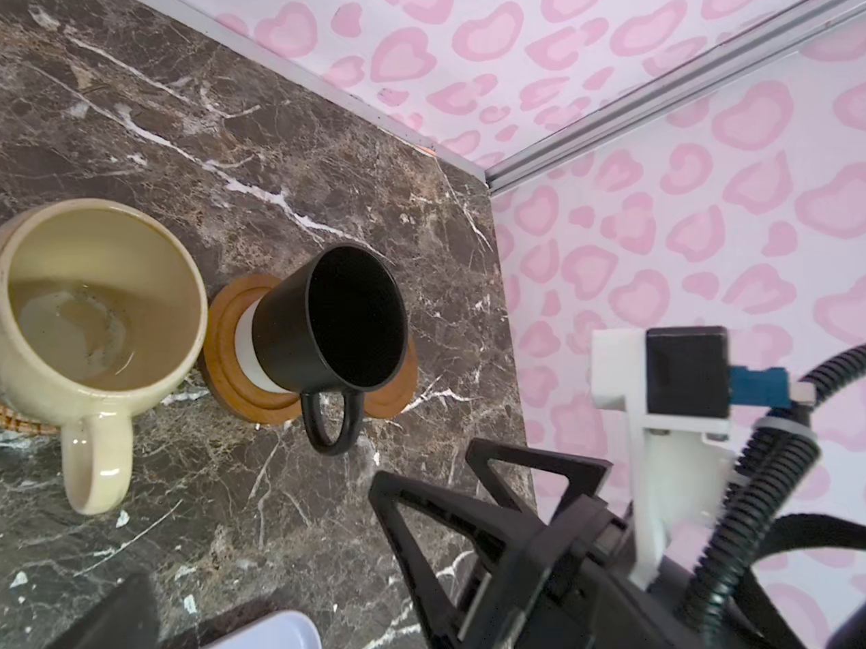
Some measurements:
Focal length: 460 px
Operator: How far is the cream cup at (89, 311) from where the fingertips are?
Robot: 25.0 cm
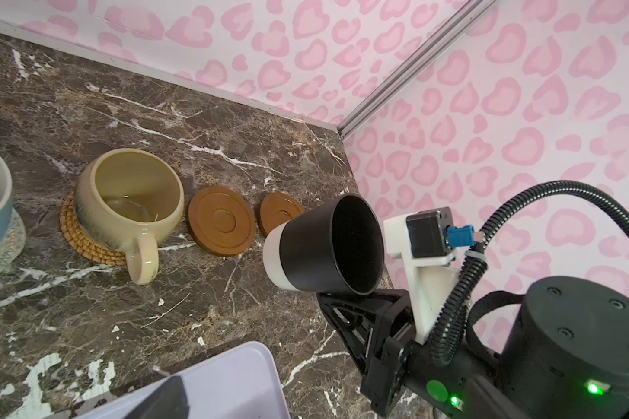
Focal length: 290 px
Operator: How far is the cream mug at (129, 197) from where the fingertips are?
Robot: 38.1 cm
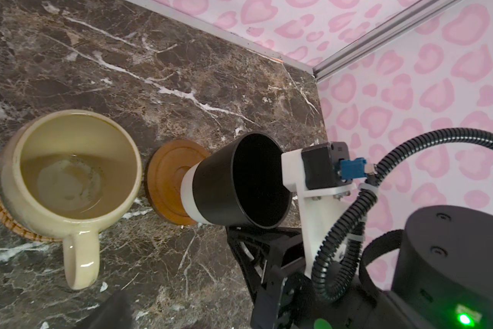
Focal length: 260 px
Operator: How far is the cream mug from where the fingertips are?
Robot: 25.4 cm
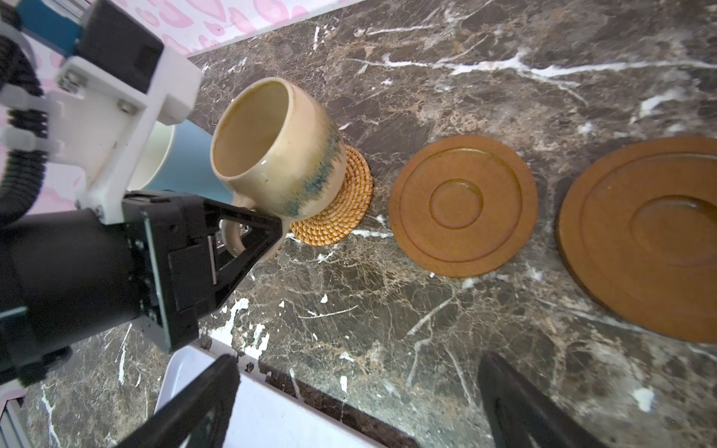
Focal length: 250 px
Operator: How far is the orange-tan rattan coaster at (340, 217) from where the fingertips are?
Robot: 16.7 cm
